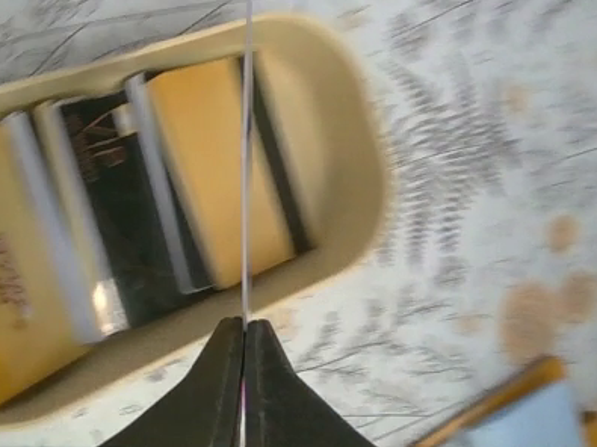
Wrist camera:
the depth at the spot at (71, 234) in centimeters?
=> About 22.5 cm.
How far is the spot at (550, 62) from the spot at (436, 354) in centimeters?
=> About 17.2 cm.
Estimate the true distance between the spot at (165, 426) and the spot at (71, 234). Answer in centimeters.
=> About 15.9 cm.
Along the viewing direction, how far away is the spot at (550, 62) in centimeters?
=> About 36.5 cm.
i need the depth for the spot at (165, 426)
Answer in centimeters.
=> About 8.1 cm.
